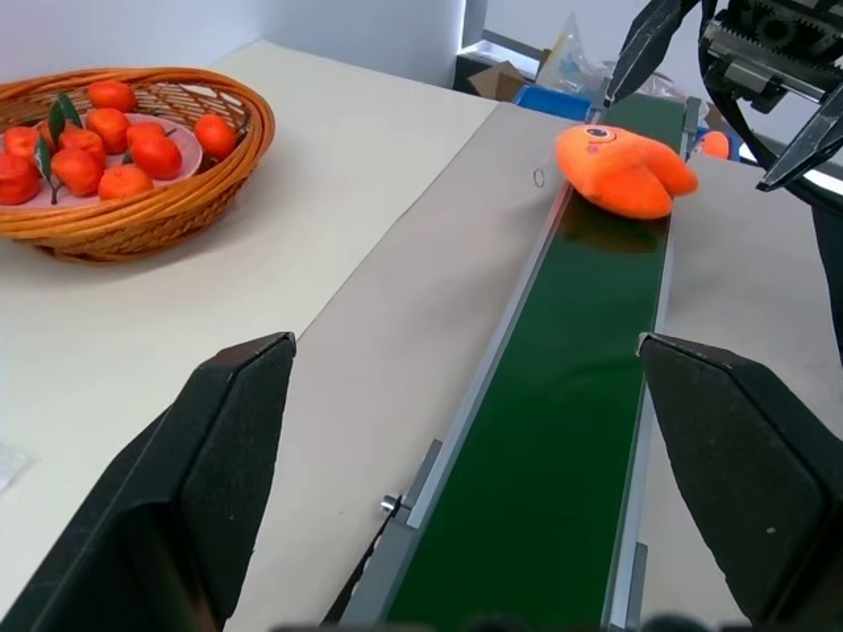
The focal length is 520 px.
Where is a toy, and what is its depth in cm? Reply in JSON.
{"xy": [622, 169], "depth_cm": 36.0}
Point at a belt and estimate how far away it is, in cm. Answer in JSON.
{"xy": [565, 395], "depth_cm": 25.6}
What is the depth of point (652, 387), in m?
0.099
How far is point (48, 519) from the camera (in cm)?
26.6
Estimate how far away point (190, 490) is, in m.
0.060
